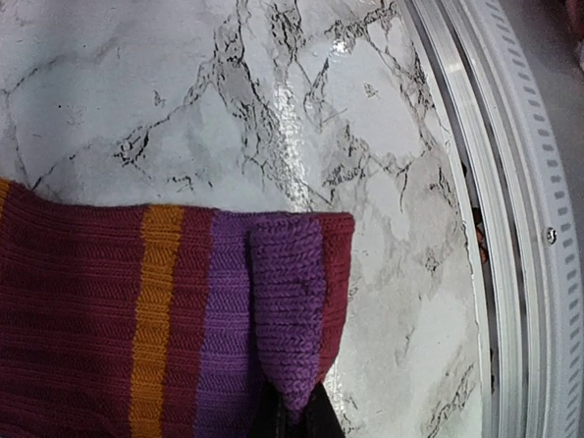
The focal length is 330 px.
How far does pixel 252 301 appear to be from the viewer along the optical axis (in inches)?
3.55

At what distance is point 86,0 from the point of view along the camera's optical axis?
9.8cm

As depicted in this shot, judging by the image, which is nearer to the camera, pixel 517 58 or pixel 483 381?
pixel 483 381

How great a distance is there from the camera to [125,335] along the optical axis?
80 mm

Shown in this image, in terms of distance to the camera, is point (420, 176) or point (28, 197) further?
point (420, 176)

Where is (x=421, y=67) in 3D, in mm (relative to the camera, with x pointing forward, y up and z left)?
(142, 74, -63)

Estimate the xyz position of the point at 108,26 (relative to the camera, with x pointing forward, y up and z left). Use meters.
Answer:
(0.099, 0.074, 0.071)

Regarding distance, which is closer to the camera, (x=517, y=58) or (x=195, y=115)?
(x=195, y=115)

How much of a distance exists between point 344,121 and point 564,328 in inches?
7.58

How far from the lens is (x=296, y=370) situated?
79mm

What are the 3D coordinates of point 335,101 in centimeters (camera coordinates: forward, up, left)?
(12.3, 4.5, -1.7)

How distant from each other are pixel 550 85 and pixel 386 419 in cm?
26.3

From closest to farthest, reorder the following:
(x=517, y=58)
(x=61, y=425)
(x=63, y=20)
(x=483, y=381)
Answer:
(x=61, y=425)
(x=63, y=20)
(x=483, y=381)
(x=517, y=58)

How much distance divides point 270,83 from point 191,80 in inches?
1.13

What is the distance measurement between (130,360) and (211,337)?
0.081 ft

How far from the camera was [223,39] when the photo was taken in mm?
112

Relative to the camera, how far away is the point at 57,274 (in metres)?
0.077

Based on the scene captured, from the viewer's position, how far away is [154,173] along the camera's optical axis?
3.87 inches

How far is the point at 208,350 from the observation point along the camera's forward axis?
0.085 metres

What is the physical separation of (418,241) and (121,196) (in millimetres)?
109

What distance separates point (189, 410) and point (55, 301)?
4.9cm

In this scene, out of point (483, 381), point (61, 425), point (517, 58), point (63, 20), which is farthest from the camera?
point (517, 58)

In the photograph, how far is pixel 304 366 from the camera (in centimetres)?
7.9
